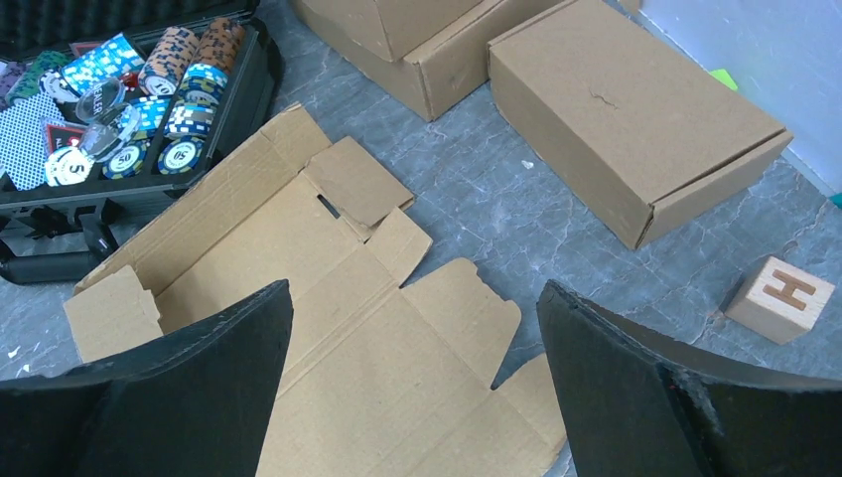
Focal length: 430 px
Between the black case at [48, 211] and the paper box at [387, 25], the one farther from the gripper's fingertips is the black case.
Sliding the cardboard at [437, 75] over to the black case at [48, 211] would move it in the image in this vertical direction: down.
Horizontal move in the image needed to bring the cardboard at [437, 75] to the black case at [48, 211]: left.
